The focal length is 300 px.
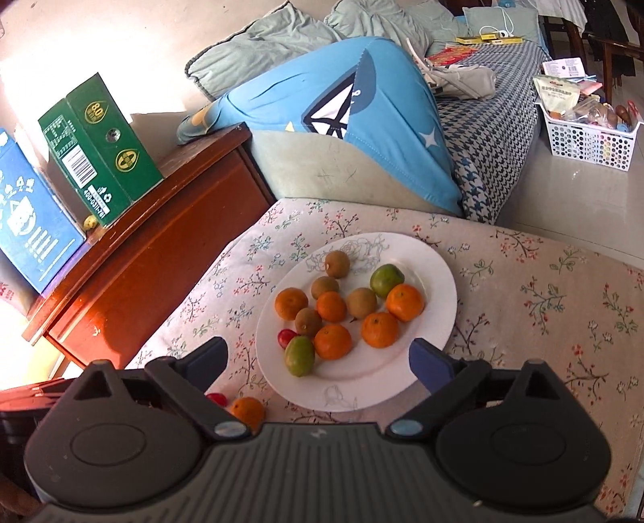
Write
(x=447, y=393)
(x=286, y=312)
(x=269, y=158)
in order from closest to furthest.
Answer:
(x=447, y=393), (x=286, y=312), (x=269, y=158)

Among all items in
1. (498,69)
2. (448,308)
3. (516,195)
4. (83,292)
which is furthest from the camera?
(516,195)

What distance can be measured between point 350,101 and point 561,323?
30.0cm

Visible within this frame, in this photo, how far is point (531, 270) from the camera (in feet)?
0.747

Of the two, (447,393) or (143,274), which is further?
(143,274)

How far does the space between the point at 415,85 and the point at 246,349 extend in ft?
1.105

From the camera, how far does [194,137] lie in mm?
587

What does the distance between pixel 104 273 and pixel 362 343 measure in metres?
0.367

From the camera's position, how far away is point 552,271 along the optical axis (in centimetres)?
21.4

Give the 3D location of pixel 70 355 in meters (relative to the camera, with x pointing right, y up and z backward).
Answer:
(-0.388, -0.135, -0.337)

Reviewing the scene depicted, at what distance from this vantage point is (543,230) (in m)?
0.637

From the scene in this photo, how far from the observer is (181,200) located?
418mm

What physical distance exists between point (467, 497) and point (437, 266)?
0.252m

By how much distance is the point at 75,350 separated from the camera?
338mm

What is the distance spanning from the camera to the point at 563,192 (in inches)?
27.49

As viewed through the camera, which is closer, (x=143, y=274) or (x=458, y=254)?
(x=458, y=254)

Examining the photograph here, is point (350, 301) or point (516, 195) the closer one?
point (350, 301)

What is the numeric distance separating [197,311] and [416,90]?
1.317 feet

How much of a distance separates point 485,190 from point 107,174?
1.721ft

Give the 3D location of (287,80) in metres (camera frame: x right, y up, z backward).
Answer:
(-0.038, 0.237, -0.319)

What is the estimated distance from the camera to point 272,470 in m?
0.045

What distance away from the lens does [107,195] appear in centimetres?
32.4

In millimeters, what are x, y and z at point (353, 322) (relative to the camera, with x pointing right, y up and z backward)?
(34, -49, -278)
